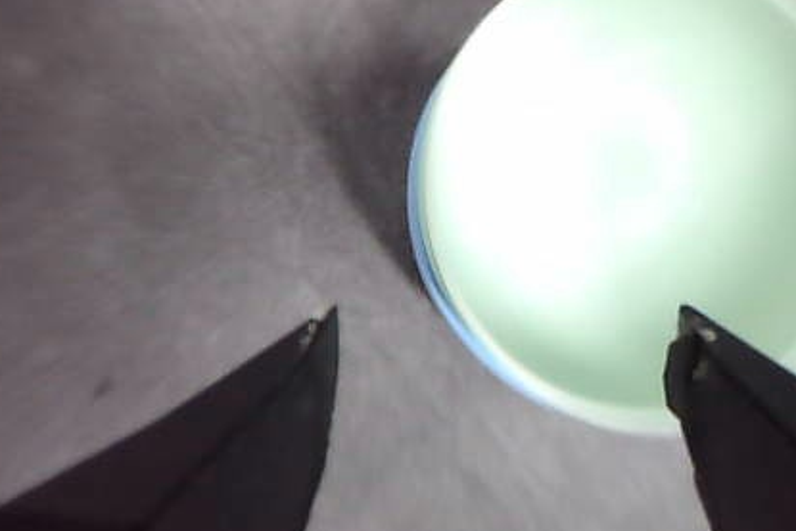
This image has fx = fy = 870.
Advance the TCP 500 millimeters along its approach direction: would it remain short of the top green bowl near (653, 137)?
no

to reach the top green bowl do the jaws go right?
yes

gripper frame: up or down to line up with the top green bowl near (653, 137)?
down

